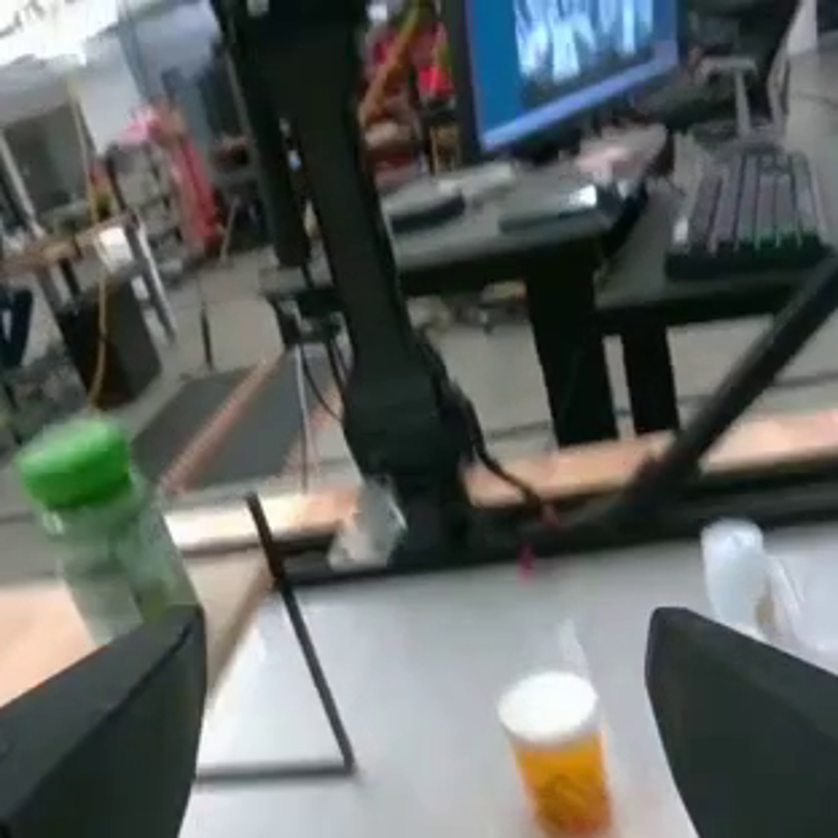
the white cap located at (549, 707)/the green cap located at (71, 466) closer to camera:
the green cap
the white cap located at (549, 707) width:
45 mm
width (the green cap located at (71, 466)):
43 mm
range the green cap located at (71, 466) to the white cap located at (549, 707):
235 mm
